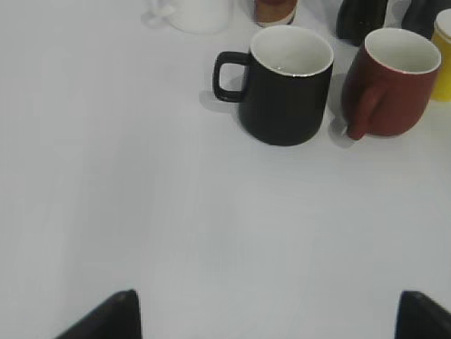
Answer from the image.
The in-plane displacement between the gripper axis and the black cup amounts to 19 millimetres to the right and 30 millimetres up.
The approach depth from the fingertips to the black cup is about 306 millimetres.
